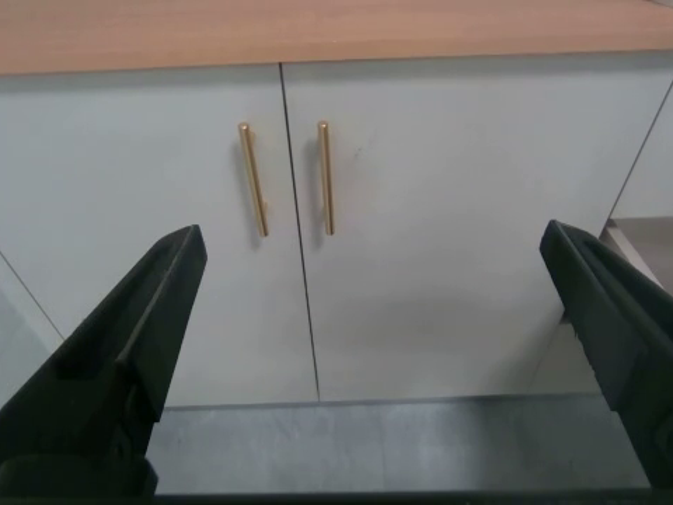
Q1. Can you tell me whether the spot at x=450, y=442 or the cabinet doors at x=456, y=209 is closer to the camera?
A1. Should be the cabinet doors at x=456, y=209.

Q2. How far is the cabinet doors at x=456, y=209 away from the spot at x=260, y=205? A rough figure will do.
A2. Approximately 216mm.

Q3. Which of the two, the spot at x=260, y=205 or the spot at x=318, y=58, is further from the camera?
A3. The spot at x=260, y=205 is farther.

Q4. From this vantage point, how far off is the spot at x=609, y=75? A rough figure will do.
A4. It's roughly 402mm from the lens.

Q5. Is it the case that the spot at x=30, y=260 is closer to the camera than the spot at x=349, y=125? True or false?
A5. false

Q6. Find the depth of the spot at x=382, y=149. A rough figure will do.
A6. The spot at x=382, y=149 sits about 451mm away.

